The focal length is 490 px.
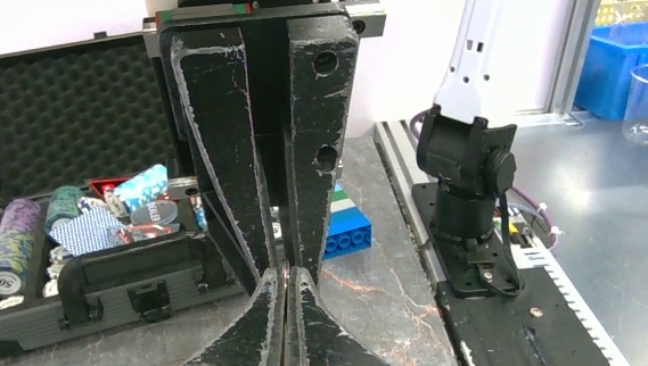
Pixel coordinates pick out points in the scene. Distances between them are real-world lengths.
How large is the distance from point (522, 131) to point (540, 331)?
0.416m

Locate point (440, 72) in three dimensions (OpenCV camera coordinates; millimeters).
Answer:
(181, -174, 803)

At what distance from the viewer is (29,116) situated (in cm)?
61.7

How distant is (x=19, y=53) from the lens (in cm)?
62.4

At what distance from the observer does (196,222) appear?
1.667 ft

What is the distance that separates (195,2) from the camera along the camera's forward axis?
0.515 ft

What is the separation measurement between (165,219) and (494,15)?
1.190 ft

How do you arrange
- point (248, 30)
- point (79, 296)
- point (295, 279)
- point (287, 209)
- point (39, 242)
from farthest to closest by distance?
point (39, 242) > point (79, 296) > point (287, 209) > point (248, 30) > point (295, 279)

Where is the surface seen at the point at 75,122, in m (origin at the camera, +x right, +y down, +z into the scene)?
(-0.325, -0.080, 0.628)

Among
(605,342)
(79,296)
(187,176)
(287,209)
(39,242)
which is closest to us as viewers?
(287,209)

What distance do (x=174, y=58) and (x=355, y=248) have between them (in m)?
0.422

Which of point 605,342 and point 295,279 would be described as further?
point 605,342

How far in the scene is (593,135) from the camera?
761 mm

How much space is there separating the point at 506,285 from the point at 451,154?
13.9cm

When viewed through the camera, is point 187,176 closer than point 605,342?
Yes

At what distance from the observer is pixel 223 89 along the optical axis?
0.151 m

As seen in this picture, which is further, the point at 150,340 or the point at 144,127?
the point at 144,127

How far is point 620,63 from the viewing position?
0.753m

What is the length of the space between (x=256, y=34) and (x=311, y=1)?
0.076 ft

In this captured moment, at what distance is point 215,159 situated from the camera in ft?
0.525

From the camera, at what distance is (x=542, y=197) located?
0.627 meters

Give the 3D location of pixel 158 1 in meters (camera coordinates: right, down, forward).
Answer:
(-0.053, -0.058, 0.157)

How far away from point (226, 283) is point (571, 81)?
643 mm
